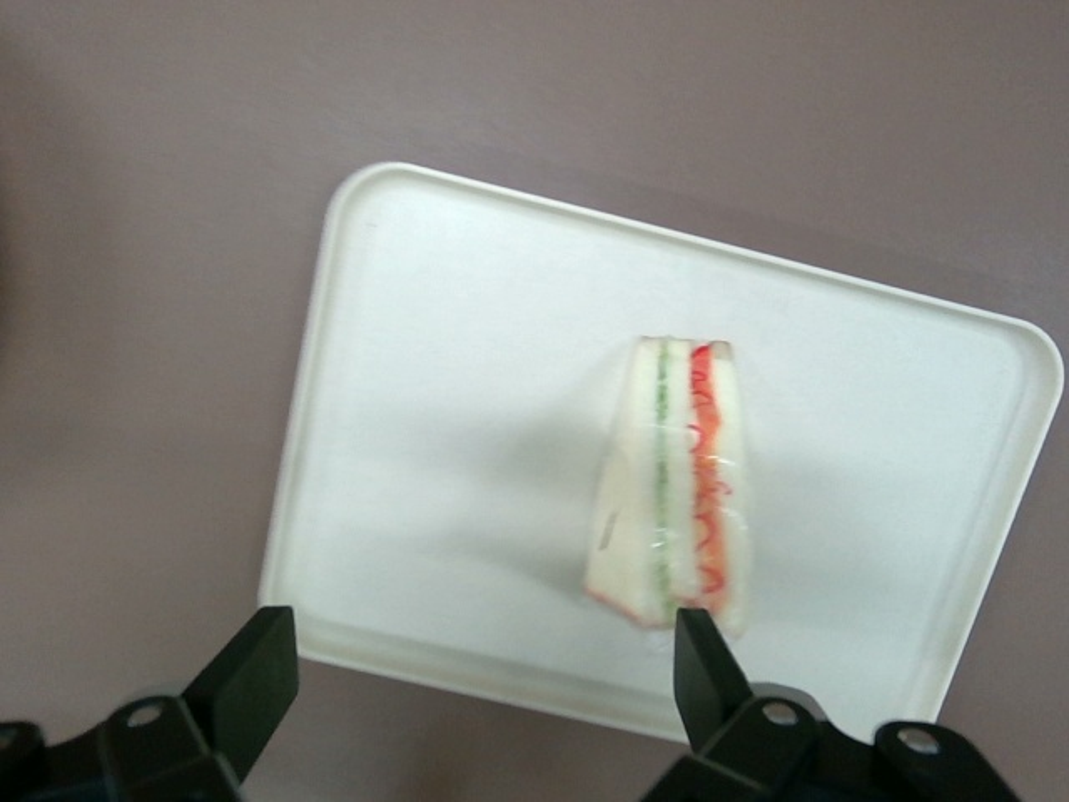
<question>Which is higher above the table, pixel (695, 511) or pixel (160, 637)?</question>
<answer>pixel (695, 511)</answer>
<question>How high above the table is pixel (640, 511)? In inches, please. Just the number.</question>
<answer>2.7</answer>
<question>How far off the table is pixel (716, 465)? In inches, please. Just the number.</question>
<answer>2.5</answer>
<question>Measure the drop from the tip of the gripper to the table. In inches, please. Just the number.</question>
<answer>7.3</answer>
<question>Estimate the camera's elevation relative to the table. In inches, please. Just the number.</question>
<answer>13.3</answer>
